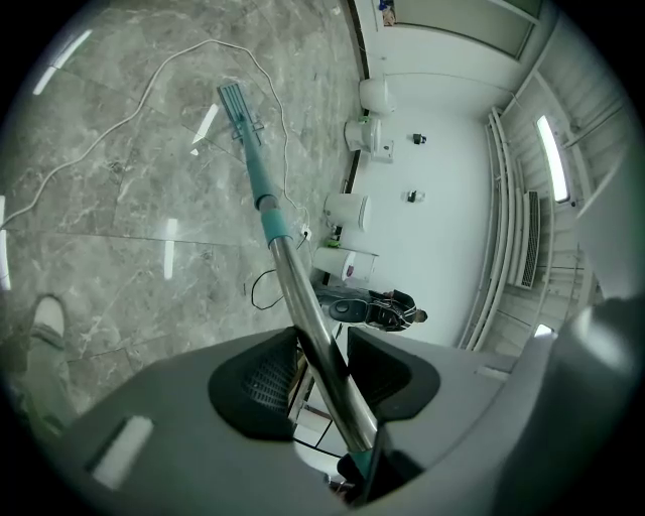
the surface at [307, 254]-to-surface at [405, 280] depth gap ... 0.51 m
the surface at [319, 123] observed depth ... 1.08 m
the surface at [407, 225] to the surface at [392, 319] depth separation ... 0.60 m
